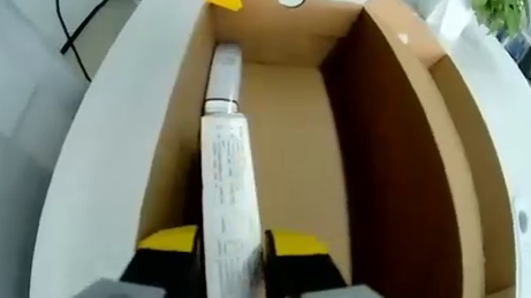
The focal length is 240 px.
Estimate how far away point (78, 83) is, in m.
0.247
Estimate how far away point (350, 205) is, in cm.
17.1
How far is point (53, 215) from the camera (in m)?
0.158
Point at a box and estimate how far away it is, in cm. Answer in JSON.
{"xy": [408, 153], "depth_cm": 13.3}
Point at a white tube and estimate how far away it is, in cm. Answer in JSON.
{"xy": [229, 211], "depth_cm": 10.6}
